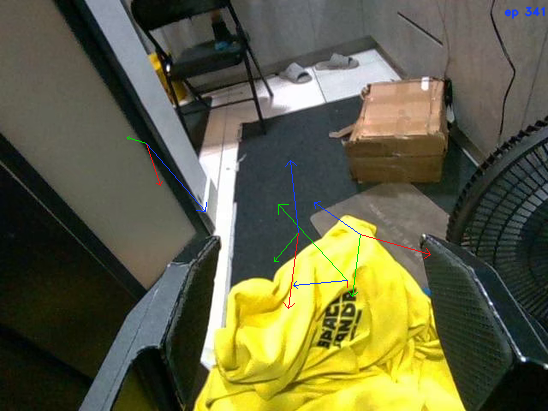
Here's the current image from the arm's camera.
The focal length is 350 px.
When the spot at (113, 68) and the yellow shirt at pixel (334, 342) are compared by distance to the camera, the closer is the yellow shirt at pixel (334, 342).
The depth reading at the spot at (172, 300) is 7.6 centimeters.
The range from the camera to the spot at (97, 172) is 89.3 centimeters.
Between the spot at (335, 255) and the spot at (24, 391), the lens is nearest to the spot at (24, 391).
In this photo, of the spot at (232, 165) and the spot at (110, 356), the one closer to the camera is the spot at (110, 356).
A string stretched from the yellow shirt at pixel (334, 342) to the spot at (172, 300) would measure 33.0 centimeters.
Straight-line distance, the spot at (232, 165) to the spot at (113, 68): 77.5 centimeters.
